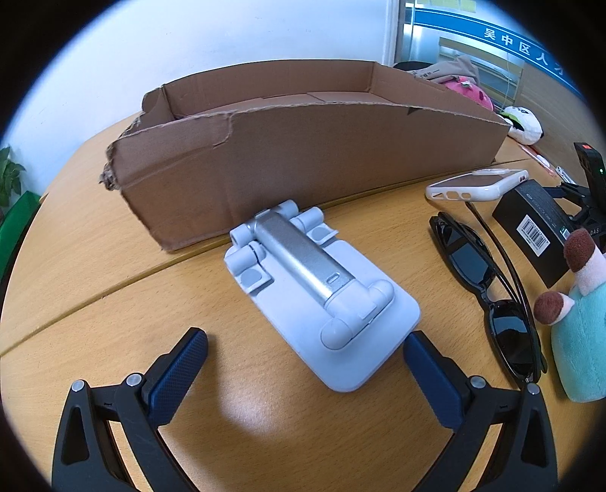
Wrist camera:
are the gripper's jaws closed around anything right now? no, the jaws are open and not gripping anything.
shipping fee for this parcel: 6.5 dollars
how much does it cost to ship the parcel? 6.5 dollars
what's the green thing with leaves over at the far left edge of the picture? a plant
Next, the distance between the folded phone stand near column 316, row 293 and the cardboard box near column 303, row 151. Approx. 7.4cm.
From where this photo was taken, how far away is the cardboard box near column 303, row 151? Approx. 11.3cm.
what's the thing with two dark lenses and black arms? a pair of sunglasses
